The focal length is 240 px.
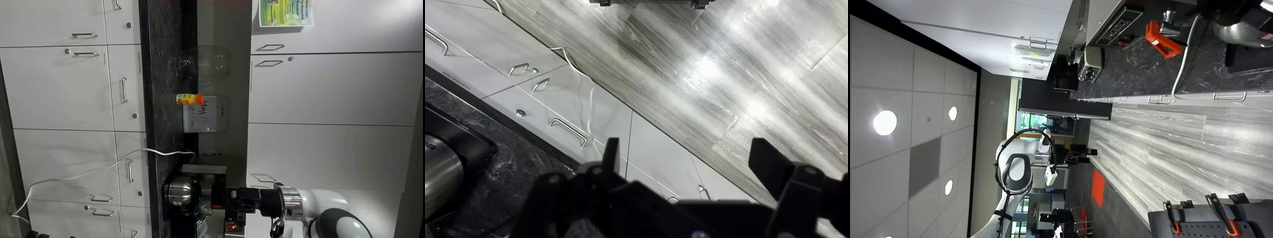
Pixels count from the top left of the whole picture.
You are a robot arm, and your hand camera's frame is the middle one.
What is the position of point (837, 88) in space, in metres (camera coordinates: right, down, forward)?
(1.178, -0.186, 1.437)

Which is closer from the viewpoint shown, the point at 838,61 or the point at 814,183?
the point at 814,183

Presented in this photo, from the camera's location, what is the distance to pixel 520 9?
1288 mm

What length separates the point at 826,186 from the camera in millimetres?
110

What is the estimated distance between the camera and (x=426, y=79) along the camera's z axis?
48.8cm

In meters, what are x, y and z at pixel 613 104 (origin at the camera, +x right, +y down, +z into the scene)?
(-0.130, -0.081, 1.294)

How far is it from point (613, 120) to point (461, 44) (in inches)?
23.14

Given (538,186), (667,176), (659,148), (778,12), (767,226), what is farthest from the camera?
(778,12)

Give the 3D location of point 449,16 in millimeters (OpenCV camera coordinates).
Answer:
(-638, -349, 821)

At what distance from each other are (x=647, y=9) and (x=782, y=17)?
2.364ft

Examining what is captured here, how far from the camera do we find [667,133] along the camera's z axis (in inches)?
61.33

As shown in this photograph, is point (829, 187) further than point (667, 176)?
No

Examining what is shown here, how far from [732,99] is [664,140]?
514 mm

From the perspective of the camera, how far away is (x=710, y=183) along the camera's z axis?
1209 millimetres

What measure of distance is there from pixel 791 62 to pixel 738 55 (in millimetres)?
312

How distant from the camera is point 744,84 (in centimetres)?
144.8

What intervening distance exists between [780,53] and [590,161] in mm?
1293

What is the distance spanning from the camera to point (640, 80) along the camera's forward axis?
1441 mm

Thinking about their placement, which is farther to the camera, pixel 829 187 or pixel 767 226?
pixel 829 187

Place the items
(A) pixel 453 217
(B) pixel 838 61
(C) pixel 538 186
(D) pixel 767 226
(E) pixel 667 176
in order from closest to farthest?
(D) pixel 767 226 < (C) pixel 538 186 < (A) pixel 453 217 < (E) pixel 667 176 < (B) pixel 838 61

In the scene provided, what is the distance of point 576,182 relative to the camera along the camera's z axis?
0.114 m

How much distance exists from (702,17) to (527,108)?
41.77 inches

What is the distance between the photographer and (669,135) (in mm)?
1571
